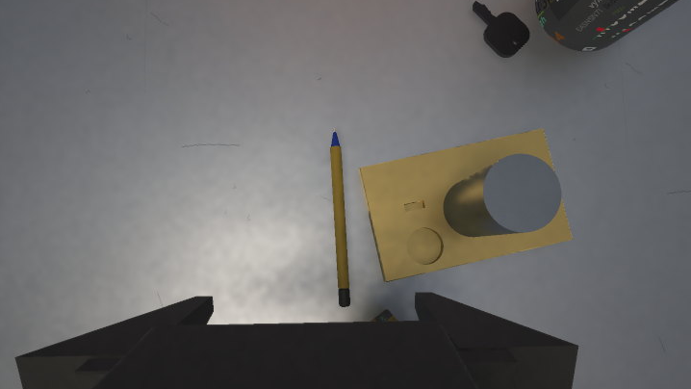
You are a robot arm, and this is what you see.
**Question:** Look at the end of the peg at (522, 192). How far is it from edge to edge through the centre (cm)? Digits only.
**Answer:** 3.9

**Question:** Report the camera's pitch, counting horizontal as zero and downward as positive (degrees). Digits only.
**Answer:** 81

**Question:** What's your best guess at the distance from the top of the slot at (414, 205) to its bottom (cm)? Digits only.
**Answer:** 0.5

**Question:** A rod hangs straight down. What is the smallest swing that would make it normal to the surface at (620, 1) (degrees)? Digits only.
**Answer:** 88

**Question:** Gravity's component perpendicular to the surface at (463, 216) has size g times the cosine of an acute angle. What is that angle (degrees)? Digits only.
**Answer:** 90

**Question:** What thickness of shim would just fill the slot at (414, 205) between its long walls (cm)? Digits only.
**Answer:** 0.5

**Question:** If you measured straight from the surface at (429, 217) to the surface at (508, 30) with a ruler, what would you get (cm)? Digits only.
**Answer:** 14.7

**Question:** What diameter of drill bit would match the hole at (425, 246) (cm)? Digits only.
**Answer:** 2.4

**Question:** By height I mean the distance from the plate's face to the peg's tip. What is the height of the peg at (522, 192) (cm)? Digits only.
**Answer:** 6.3

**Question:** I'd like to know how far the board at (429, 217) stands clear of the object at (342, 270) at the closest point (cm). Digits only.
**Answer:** 1.1

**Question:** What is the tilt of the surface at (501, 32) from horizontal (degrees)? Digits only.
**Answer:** 0

